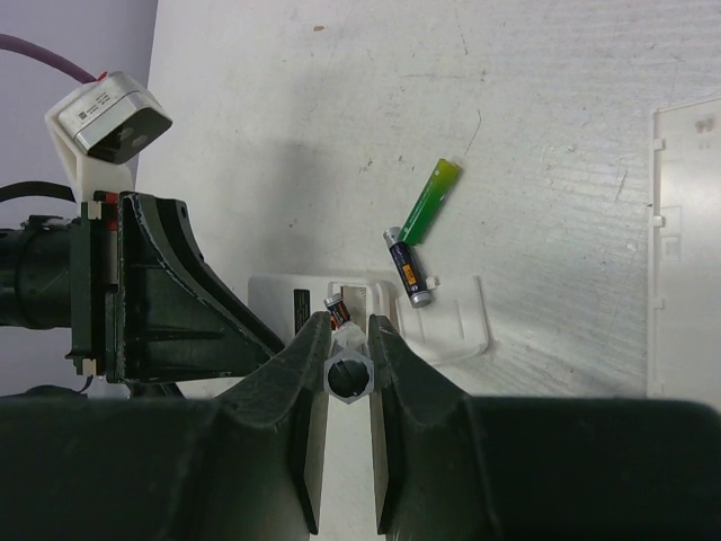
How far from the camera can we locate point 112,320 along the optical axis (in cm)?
22.7

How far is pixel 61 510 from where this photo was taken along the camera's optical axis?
1.14 inches

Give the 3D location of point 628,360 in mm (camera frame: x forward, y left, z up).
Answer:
(148, -91, -31)

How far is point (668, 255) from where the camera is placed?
140 mm

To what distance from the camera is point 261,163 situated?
343 mm

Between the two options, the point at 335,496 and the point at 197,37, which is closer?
the point at 335,496

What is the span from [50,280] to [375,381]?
0.21 m

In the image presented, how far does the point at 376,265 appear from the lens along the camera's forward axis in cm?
24.2

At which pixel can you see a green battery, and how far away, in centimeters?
(429,202), 20.6 centimeters

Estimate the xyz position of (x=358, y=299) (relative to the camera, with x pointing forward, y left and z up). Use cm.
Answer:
(23.6, 0.0, -1.6)

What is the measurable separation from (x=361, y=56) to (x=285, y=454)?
9.97 inches

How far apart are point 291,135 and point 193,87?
214 millimetres

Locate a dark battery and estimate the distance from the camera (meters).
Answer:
[407, 268], 0.212 meters

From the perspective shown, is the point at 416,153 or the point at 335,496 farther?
the point at 335,496

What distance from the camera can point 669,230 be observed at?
14.0 cm

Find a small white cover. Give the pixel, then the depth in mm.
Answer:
(451,326), 201 mm

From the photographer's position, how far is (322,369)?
104 millimetres

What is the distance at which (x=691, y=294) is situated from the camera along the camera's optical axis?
0.442 ft

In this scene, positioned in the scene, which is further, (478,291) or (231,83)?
(231,83)

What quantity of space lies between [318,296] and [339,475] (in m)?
0.11
